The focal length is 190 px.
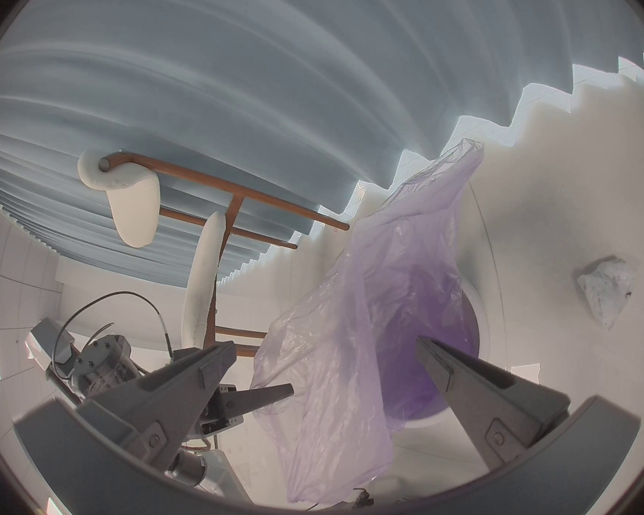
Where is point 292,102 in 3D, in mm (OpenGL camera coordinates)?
(-60, 303, -313)

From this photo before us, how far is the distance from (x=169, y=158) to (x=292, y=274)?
0.67 meters

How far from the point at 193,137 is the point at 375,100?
1.403ft

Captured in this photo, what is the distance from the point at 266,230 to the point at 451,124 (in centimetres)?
75.1

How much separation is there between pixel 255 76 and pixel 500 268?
1.949 ft

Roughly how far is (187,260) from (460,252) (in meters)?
1.52

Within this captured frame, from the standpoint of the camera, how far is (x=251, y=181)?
52.4cm

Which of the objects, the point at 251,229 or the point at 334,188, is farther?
the point at 251,229

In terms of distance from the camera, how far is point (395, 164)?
48.5 centimetres

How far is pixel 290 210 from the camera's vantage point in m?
0.53

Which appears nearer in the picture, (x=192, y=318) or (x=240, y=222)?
(x=192, y=318)

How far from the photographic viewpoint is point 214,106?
34.3cm

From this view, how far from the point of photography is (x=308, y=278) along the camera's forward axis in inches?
31.71

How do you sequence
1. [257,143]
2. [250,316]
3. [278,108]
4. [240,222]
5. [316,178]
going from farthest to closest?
[250,316] → [240,222] → [316,178] → [257,143] → [278,108]

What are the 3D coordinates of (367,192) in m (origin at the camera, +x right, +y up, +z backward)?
(0.158, 0.226, -0.644)

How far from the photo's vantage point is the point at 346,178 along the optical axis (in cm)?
61.0

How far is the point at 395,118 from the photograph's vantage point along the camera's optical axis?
359mm

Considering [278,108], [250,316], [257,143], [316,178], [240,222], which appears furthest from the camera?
[250,316]

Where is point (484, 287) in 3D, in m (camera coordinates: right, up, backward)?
(0.330, -0.065, -0.321)

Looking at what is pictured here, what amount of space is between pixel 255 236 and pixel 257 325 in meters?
0.57

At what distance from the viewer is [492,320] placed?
29.6 centimetres

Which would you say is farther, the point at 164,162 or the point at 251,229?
the point at 251,229

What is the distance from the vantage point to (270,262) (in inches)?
43.50
